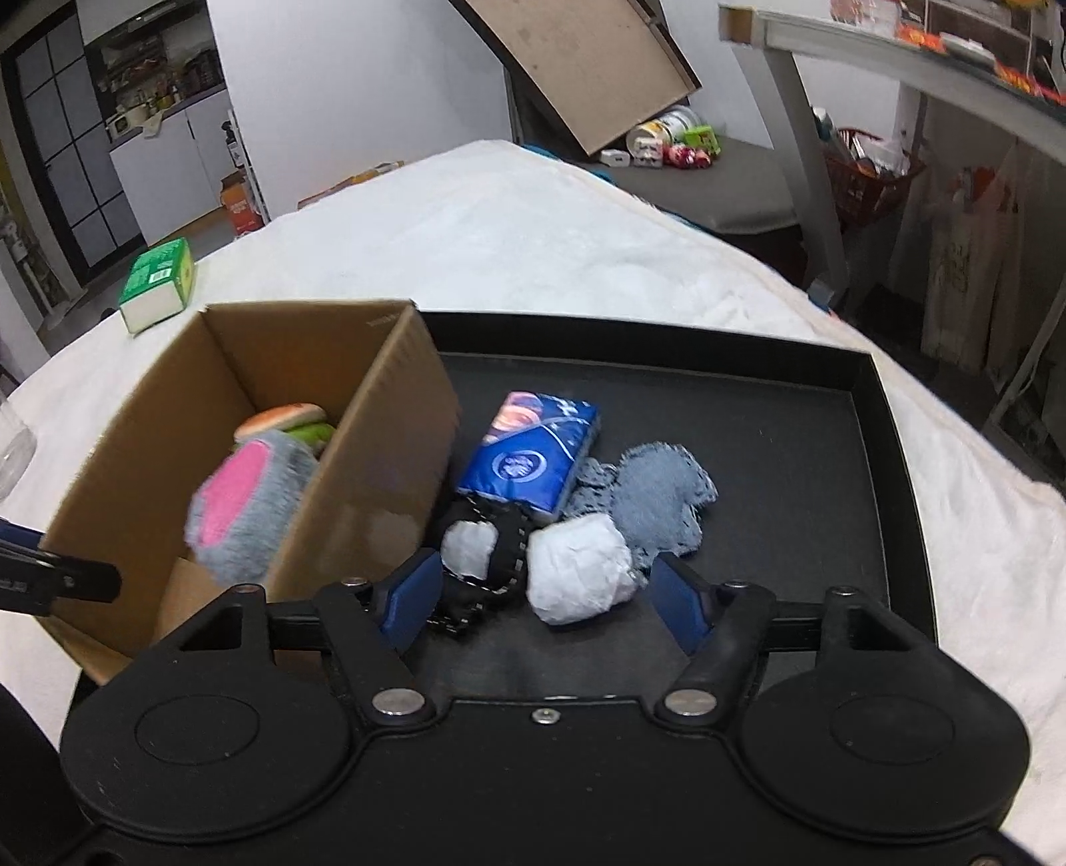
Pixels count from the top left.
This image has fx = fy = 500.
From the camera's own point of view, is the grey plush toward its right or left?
left
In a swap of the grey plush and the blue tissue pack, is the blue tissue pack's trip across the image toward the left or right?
left
